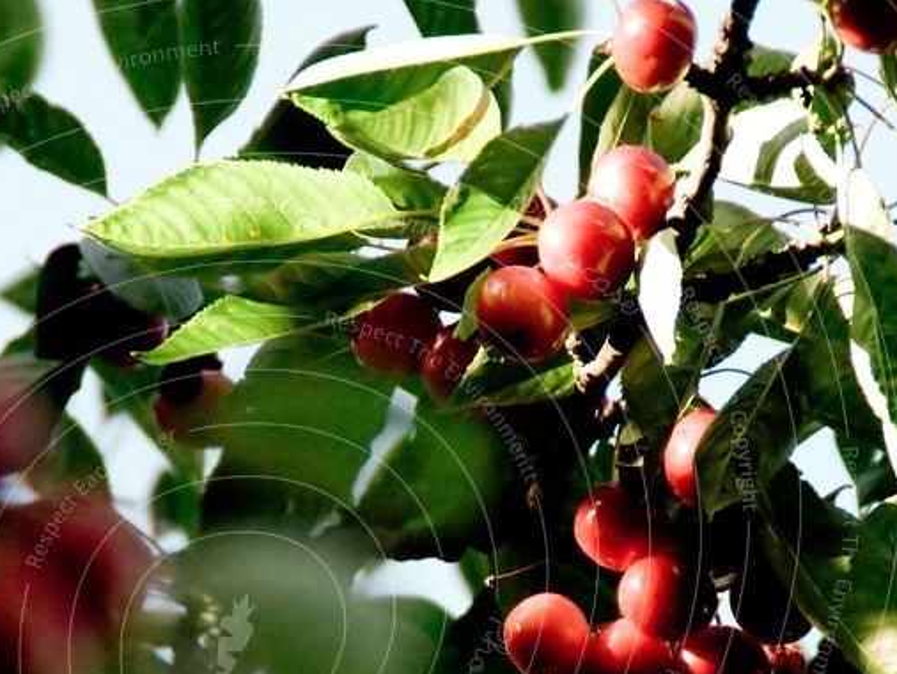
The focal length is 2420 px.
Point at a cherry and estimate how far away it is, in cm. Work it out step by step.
Position in the image: (619, 529)
Opposite edges: (577, 513), (678, 548)
Size in pixels = √((678 − 577)² + (548 − 513)²) = 107 px
Actual size ≈ 2.1 cm
Depth = focal length × actual size ÷ size in pixels = 2420 × 2.1 ÷ 107 = 47.5 cm
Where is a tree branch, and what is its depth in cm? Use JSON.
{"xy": [720, 100], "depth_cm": 43.1}
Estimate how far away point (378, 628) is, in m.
0.605
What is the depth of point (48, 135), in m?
0.571
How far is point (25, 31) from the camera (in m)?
0.585
